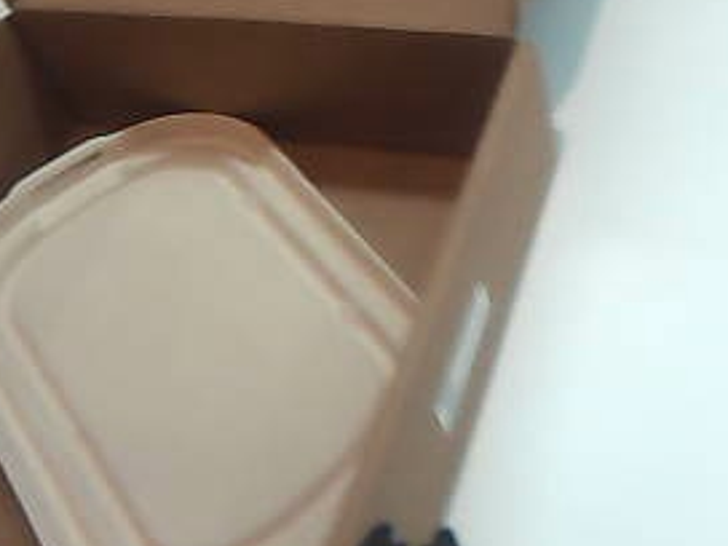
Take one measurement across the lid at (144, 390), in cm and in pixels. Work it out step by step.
Physical span ≈ 12.8 cm
Edge pixels: (1, 466), (384, 264)
Span in pixels = √((384 − 1)² + (466 − 264)²) = 433 px
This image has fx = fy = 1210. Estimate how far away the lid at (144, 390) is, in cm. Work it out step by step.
Distance from the camera = focal length × physical span / span in pixels = 1210 × 12.8 / 433 = 35.8 cm
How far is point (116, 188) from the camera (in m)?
0.441
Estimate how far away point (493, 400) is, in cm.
36.5
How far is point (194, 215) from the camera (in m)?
0.426
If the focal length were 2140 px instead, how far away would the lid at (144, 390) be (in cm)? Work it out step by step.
Distance from the camera = focal length × physical span / span in pixels = 2140 × 12.8 / 433 = 63.3 cm
